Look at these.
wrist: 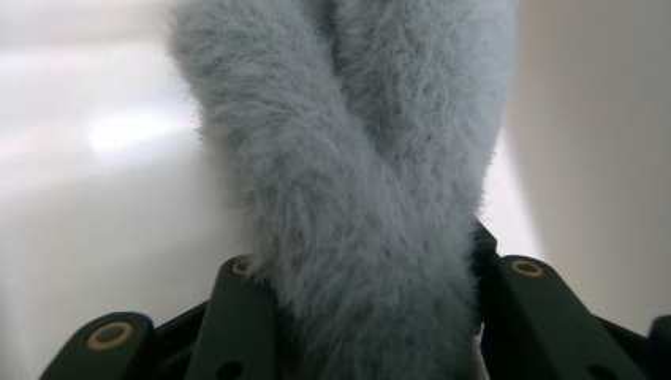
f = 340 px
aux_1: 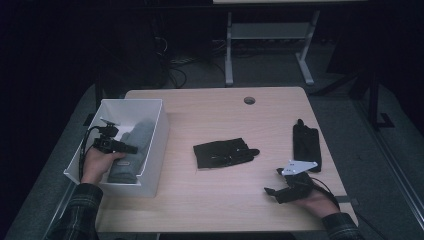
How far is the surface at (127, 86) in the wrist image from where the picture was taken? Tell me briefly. Roughly 12.7 cm.
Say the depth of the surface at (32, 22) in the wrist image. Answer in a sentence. It's 12.0 cm away.
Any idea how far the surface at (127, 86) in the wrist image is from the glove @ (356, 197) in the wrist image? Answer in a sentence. It's about 10.9 cm.
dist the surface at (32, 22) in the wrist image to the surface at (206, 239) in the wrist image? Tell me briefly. About 9.7 cm.
